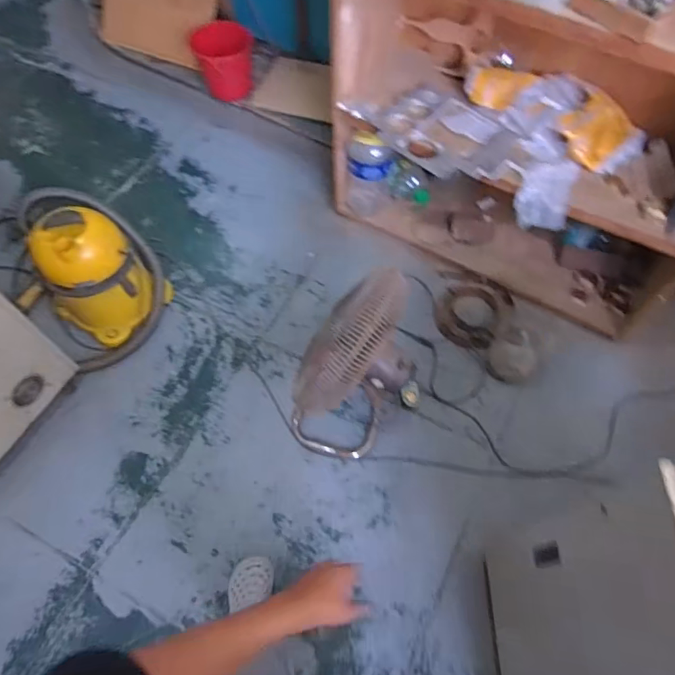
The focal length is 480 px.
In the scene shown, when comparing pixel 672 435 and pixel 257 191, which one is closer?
pixel 672 435

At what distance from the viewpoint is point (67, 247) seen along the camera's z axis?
1.539 meters

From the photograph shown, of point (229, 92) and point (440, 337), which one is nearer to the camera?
point (440, 337)

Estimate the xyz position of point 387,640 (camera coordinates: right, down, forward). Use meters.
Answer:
(0.142, 0.856, 1.303)

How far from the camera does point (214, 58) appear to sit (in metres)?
2.332

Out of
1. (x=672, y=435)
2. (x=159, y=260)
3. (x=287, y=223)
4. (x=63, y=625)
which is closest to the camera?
(x=63, y=625)

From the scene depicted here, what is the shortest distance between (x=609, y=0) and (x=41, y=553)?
204.2 centimetres

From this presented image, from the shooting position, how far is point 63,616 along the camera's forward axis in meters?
1.357

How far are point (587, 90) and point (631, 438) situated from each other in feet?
3.681

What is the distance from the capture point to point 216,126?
2.401 m

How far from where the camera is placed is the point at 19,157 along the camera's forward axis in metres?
2.343

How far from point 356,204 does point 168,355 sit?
37.07 inches

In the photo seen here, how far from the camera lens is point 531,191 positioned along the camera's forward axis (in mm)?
1456

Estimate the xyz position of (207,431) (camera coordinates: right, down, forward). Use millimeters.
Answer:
(-432, 319, 1626)

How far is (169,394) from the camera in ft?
5.540

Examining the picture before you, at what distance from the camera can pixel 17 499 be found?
1.527 meters

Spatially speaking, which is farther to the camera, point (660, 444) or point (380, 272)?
point (660, 444)

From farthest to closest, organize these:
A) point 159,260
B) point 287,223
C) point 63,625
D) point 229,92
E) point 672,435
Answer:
point 229,92 > point 287,223 > point 159,260 > point 672,435 > point 63,625

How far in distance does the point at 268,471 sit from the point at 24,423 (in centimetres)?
76.1

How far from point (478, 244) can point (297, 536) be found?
1.310 meters

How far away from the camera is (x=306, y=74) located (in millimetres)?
2573

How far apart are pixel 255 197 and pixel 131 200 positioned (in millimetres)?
518

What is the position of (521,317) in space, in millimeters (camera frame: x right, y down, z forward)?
(638, -65, 1641)
